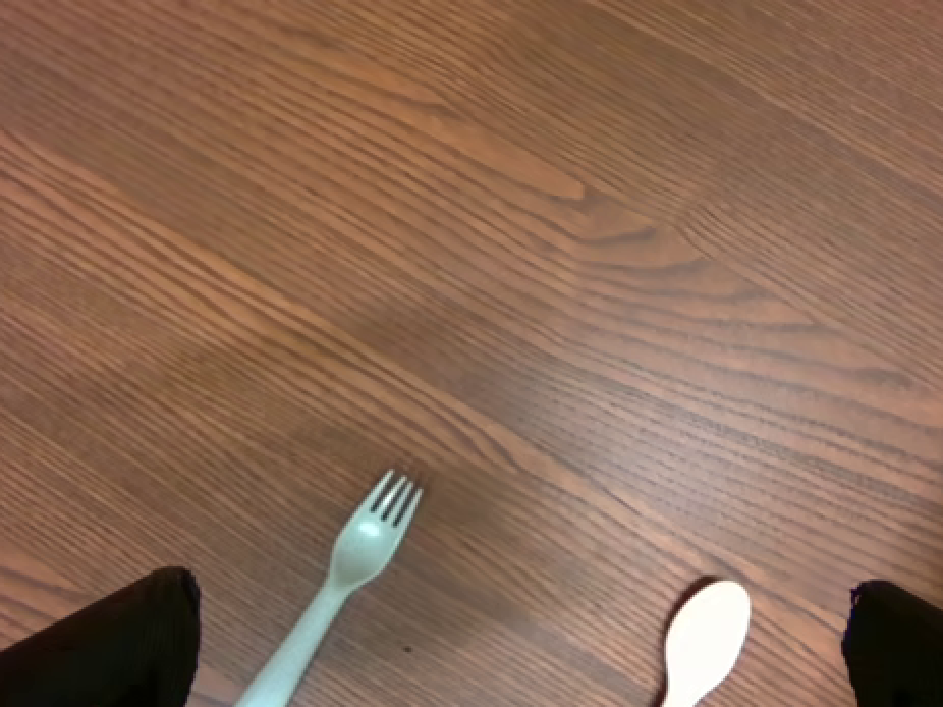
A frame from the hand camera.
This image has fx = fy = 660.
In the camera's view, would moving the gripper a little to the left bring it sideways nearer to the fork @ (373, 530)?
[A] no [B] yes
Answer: B
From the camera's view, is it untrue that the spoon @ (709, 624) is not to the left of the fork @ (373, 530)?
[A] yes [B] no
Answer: B
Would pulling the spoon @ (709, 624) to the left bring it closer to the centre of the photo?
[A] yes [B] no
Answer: A
